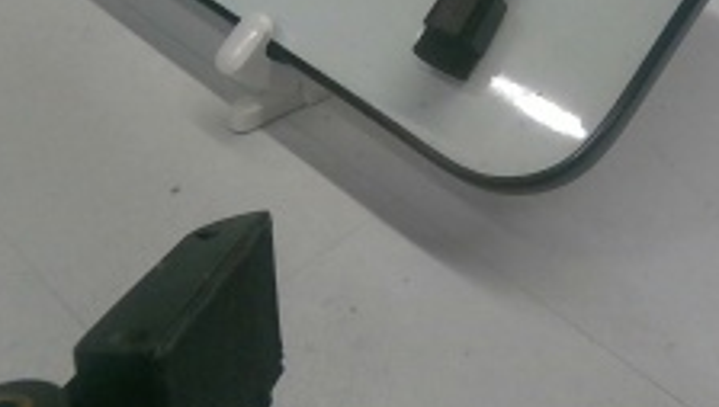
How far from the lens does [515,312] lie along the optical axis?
19.2 centimetres

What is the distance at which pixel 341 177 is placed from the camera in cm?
23.0

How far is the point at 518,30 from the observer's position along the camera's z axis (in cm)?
18.6

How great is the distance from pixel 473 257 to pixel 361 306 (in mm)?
37

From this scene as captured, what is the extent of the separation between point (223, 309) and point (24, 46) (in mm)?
238

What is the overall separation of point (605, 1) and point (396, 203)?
0.087 metres

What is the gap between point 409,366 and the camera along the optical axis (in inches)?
7.17

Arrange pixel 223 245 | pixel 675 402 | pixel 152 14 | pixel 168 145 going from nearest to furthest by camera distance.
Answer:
pixel 223 245 → pixel 675 402 → pixel 168 145 → pixel 152 14

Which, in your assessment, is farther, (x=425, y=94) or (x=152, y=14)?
(x=152, y=14)

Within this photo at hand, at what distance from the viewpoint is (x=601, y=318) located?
19.0cm

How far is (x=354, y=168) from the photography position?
233mm

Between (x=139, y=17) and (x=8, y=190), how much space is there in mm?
100

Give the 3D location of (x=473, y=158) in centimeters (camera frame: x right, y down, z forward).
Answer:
(3.1, -1.2, 18.7)

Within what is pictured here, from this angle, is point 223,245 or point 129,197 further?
point 129,197

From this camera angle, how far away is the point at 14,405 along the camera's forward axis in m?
0.069

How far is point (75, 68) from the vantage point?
272 mm

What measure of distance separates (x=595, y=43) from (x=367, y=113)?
0.223 ft

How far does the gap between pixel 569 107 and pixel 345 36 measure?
0.074m

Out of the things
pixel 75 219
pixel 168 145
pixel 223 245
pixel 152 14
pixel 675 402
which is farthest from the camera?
pixel 152 14

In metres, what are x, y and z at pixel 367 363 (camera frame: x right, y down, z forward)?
(0.003, 0.042, 0.183)

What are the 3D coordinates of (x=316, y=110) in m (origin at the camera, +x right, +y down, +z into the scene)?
(-0.014, -0.033, 0.252)

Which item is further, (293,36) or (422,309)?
(293,36)

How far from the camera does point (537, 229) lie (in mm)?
215
